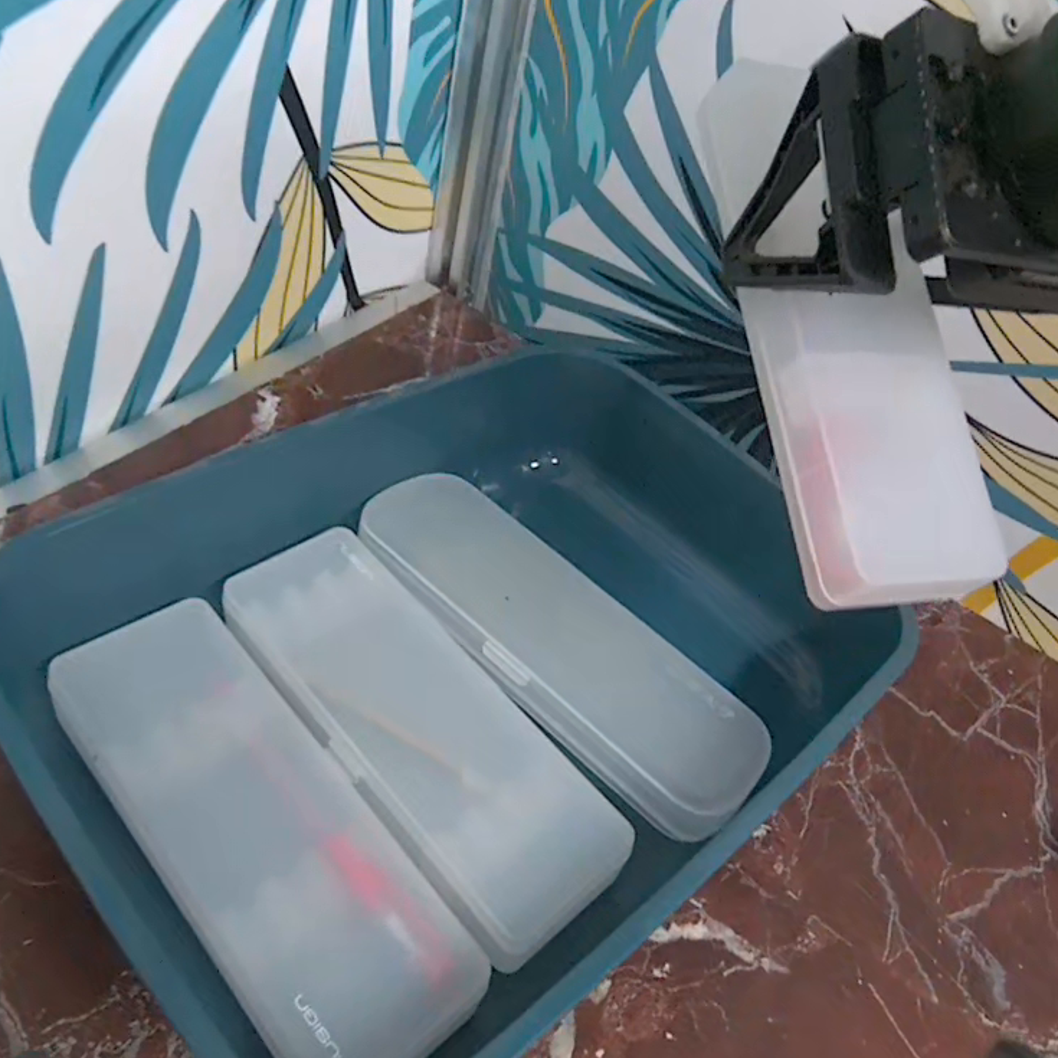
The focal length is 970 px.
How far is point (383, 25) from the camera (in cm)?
58.7
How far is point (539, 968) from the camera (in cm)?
34.9
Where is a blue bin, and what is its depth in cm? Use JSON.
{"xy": [553, 428], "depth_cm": 55.8}
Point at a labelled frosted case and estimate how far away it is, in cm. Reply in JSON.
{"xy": [495, 812], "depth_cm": 37.4}
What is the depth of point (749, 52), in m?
0.569
